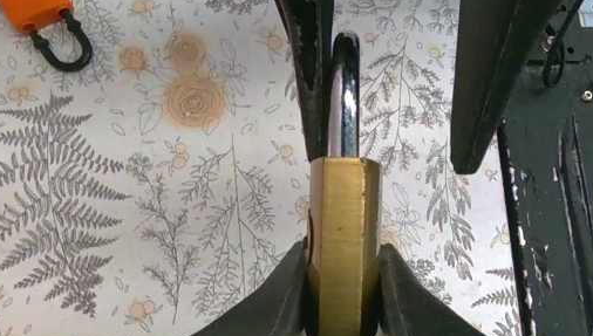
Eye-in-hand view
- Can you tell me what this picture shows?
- A brass-coloured padlock stands near dark gripper fingers over a pale surface printed with ferns and flowers, with an orange lock-like object at the upper left.
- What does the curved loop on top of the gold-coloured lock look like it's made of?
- It looks like shiny, polished metal.
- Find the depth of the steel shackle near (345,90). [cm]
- 11.6 cm.
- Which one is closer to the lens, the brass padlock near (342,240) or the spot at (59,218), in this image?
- The brass padlock near (342,240).
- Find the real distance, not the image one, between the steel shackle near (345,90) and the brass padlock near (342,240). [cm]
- 3.5 cm.
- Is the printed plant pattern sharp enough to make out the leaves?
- Yes, the leaves are clear.
